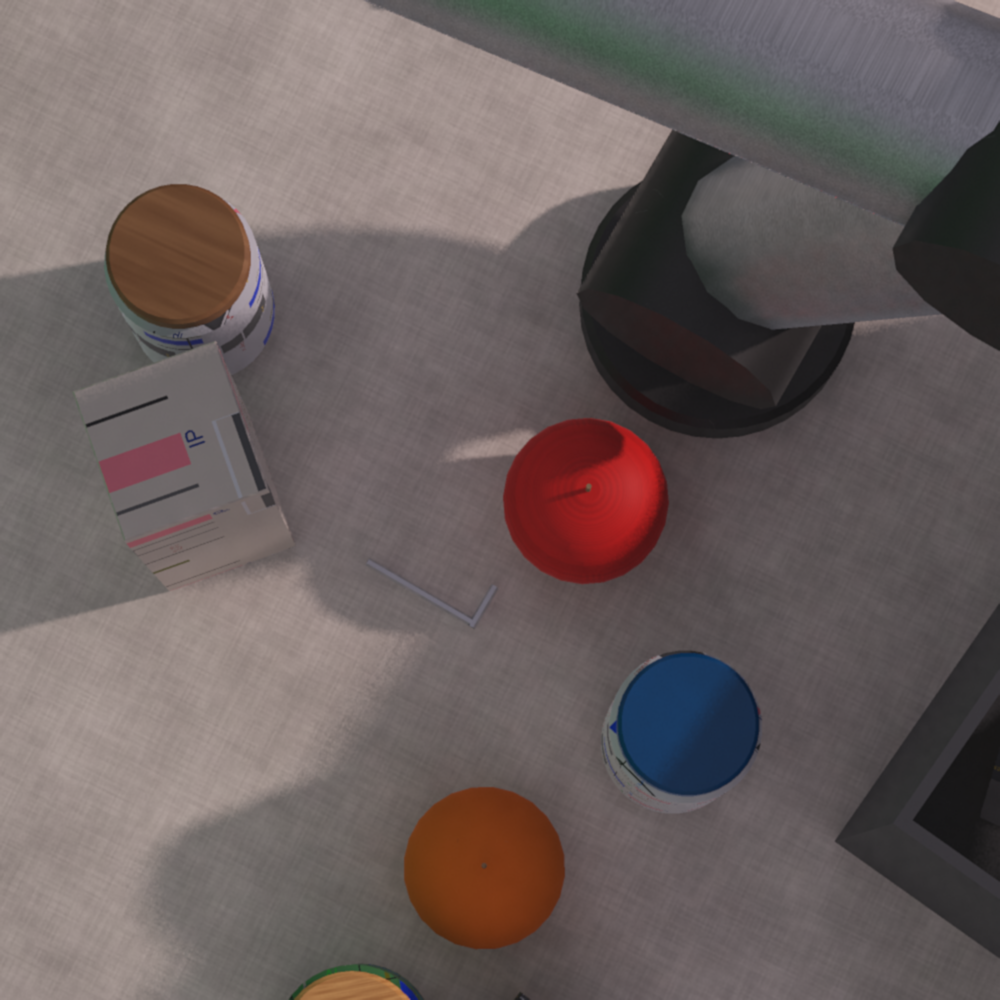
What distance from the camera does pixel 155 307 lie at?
139.5 cm

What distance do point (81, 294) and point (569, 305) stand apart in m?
0.251

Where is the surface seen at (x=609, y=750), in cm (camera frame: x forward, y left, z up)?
(141.6, -5.2, -11.9)

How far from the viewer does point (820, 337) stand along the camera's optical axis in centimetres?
149.7

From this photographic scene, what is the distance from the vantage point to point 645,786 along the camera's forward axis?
1.382 metres

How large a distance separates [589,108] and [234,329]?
24.0cm

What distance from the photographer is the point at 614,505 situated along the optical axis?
144.5 centimetres

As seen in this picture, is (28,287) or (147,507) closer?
(147,507)

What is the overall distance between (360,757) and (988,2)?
51.0 centimetres

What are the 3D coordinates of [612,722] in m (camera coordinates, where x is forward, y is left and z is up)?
(1.387, -0.052, -0.103)

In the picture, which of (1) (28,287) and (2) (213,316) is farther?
(1) (28,287)

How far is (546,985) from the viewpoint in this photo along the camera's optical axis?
1.484 metres

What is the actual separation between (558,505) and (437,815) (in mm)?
160

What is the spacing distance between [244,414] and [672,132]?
0.241m

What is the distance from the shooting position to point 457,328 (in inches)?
60.34

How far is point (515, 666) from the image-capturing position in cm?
150.7

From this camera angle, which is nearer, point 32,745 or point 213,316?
point 213,316

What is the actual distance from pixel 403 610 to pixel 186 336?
0.193 m

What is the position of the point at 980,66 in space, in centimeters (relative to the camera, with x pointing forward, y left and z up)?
(103.9, -16.7, 15.1)

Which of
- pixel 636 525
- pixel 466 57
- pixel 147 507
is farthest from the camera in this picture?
pixel 466 57

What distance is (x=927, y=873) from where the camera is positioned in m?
1.359

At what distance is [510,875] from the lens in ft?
4.663

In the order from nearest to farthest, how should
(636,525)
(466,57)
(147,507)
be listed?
(147,507) → (636,525) → (466,57)
